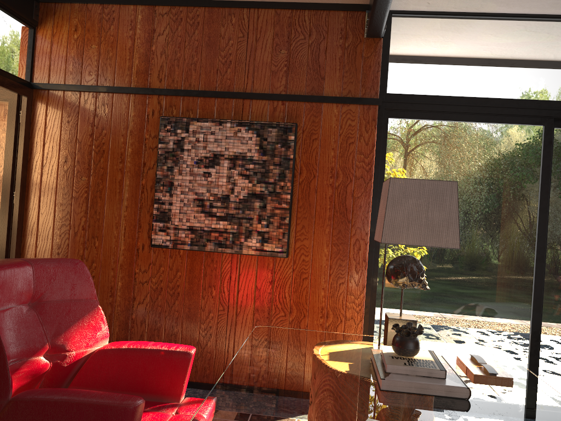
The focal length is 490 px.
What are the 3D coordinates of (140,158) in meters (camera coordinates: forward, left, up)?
(3.29, 0.95, 0.35)

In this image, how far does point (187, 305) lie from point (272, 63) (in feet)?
5.57

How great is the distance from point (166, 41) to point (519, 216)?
2591mm

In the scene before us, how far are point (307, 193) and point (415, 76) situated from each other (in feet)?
3.45

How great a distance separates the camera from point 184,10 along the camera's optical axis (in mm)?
3273

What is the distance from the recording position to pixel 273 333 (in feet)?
7.34

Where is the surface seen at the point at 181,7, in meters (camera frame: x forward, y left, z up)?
(3.28, 0.67, 1.36)

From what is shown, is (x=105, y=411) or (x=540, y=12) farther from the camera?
(x=540, y=12)

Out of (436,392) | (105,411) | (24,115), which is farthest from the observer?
(24,115)

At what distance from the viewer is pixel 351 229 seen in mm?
3136

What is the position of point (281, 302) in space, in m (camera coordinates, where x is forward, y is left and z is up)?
(3.17, -0.01, -0.60)

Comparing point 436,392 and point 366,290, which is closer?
point 436,392

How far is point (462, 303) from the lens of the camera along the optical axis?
3.13 m

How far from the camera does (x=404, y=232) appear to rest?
1983 millimetres

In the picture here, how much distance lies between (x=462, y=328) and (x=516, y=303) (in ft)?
1.23

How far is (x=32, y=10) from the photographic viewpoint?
330 cm

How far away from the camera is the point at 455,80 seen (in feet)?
10.4

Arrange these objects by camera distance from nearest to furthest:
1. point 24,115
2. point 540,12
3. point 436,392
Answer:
1. point 436,392
2. point 540,12
3. point 24,115

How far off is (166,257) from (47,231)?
33.8 inches

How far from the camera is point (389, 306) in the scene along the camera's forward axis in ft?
10.4

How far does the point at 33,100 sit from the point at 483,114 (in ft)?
9.95

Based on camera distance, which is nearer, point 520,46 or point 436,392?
point 436,392

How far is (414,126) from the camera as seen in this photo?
3185 millimetres
